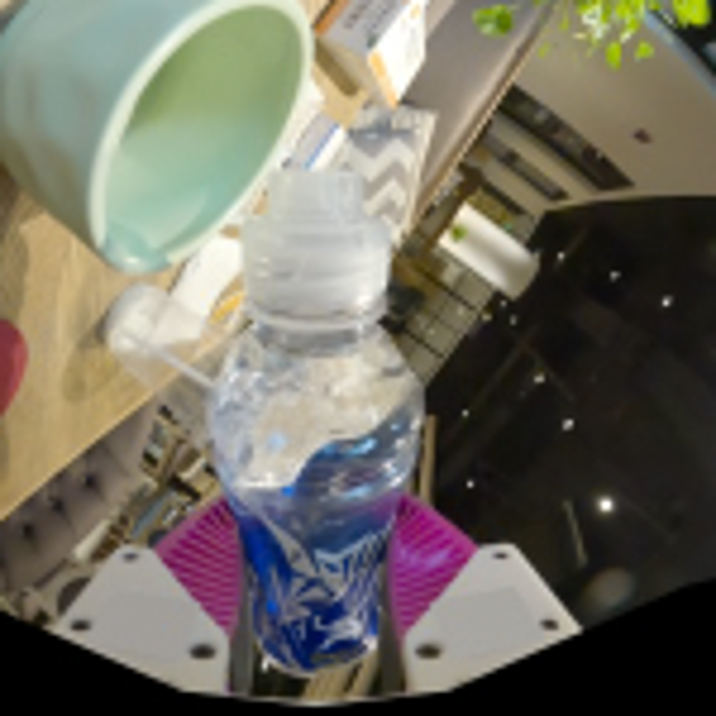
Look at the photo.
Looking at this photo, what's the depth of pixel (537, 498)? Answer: 11.3 ft
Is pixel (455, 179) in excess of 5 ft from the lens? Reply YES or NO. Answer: YES
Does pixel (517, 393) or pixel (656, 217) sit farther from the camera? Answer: pixel (517, 393)
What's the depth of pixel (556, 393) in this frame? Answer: 12.8 ft
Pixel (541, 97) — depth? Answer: 8.7 ft
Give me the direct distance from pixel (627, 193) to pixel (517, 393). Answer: 8.4 ft
